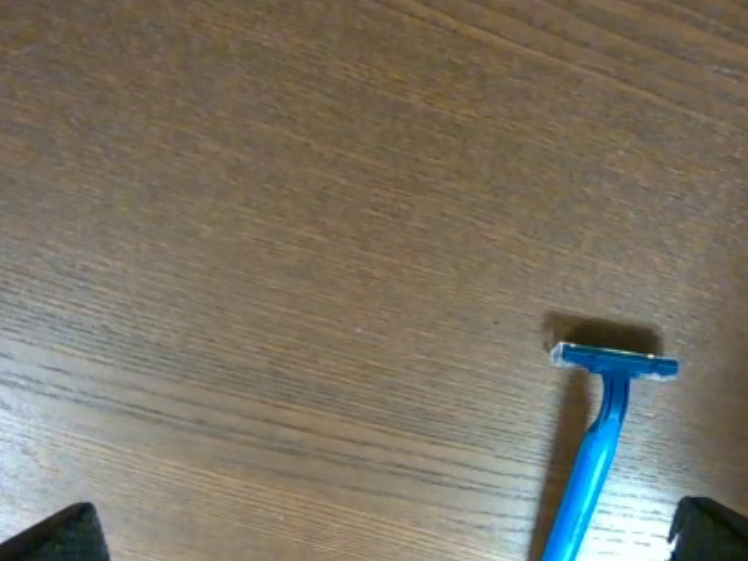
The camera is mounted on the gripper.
**remaining fingertip advance to the blue razor at pixel (623, 367) in millimetres?**
107 mm

**Relative to my fingertips, how far to the side is the blue razor at pixel (623, 367) in millimetres?**
79 mm right

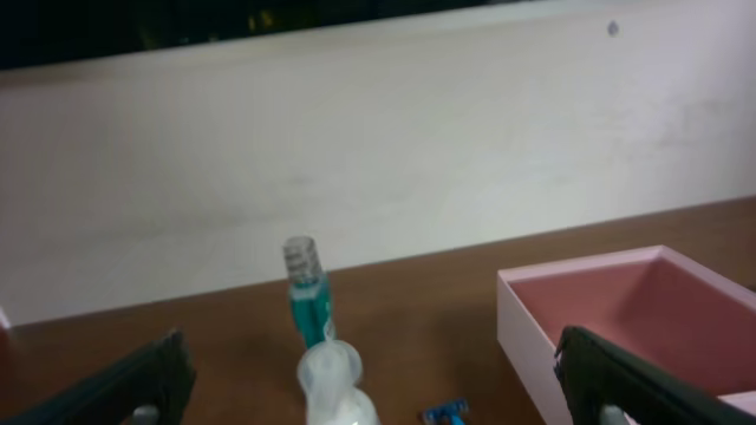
**remaining fingertip advance to the green mouthwash bottle at pixel (308, 288) in millimetres?**
220 mm

**Relative to my fingertips, how far to the side is the green mouthwash bottle at pixel (308, 288) in millimetres?**
65 mm left

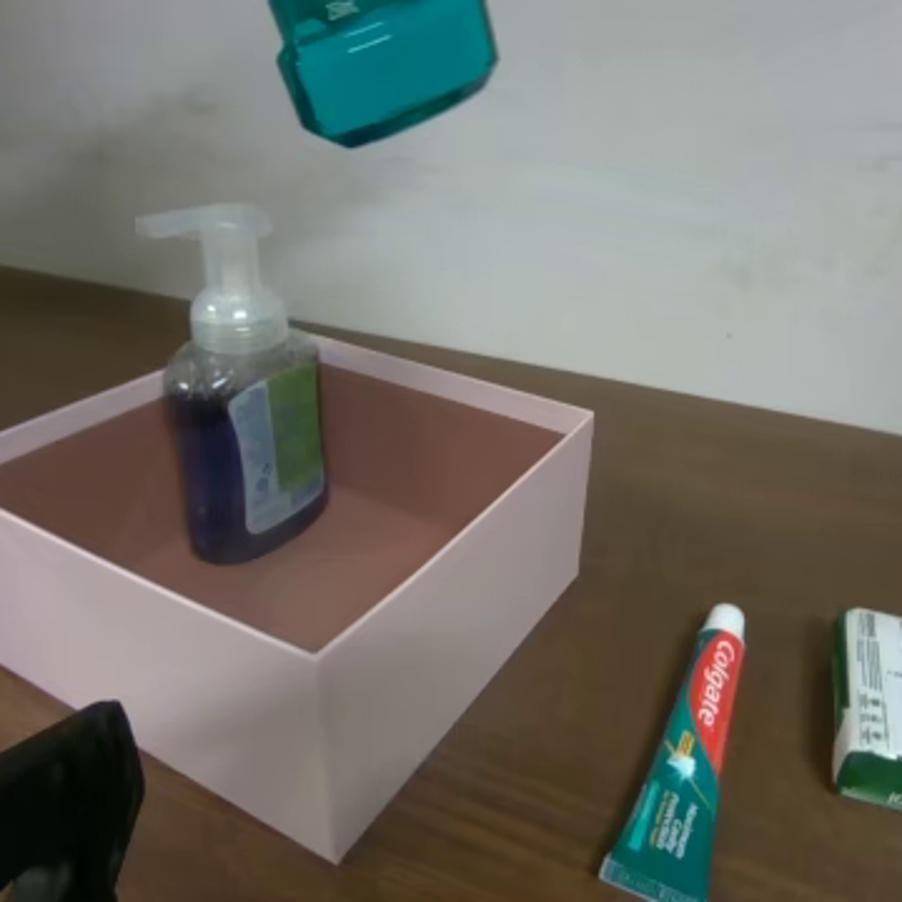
**remaining fingertip advance to the toothpaste tube at pixel (655, 865) in millimetres?**
111 mm

**Relative to my fingertips, how far to the side is the toothpaste tube at pixel (655, 865) in millimetres?**
40 mm right

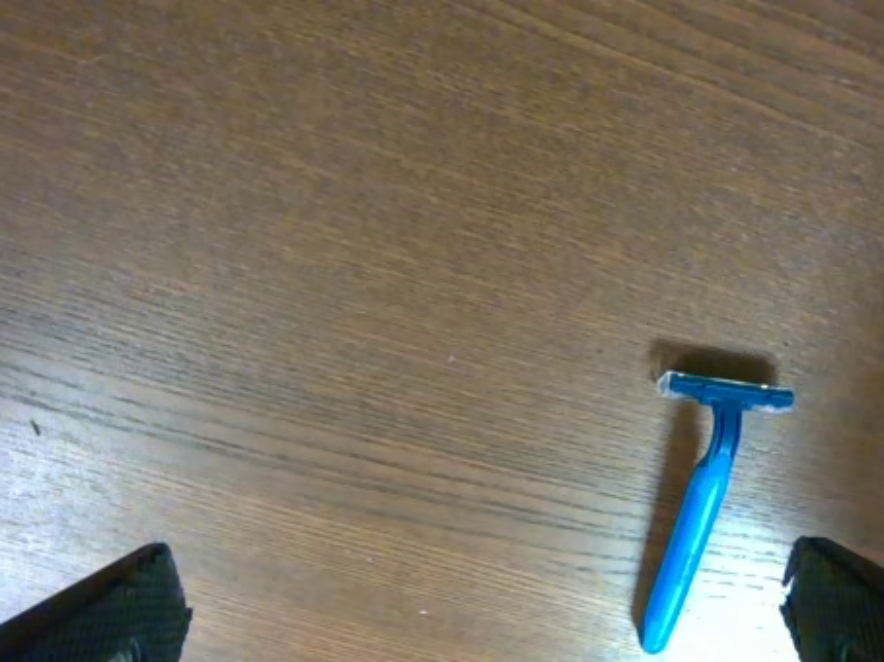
**remaining fingertip advance to the blue razor at pixel (735, 398) in millimetres?**
107 mm

**Relative to my fingertips, how far to the side is the blue razor at pixel (735, 398) in millimetres?**
79 mm right

